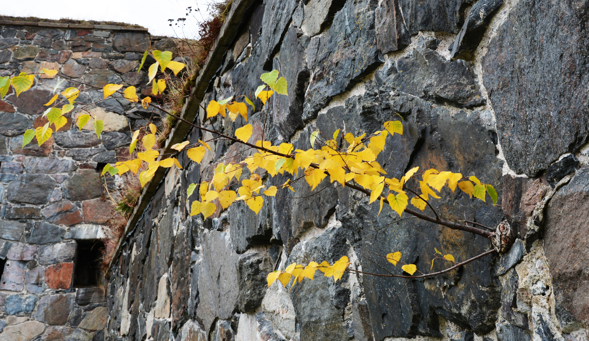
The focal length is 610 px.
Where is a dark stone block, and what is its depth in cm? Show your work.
Location: (252, 279)
Edges: (247, 311), (256, 253)
Apparent size = √((256 − 247)² + (311 − 253)²) = 59 px
Physical size ≈ 31.7 cm
Depth = focal length × physical size / apparent size = 610 × 31.7 / 59 = 327.7 cm
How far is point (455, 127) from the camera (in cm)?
262.4
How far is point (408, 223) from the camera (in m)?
2.71
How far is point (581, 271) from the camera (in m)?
2.41
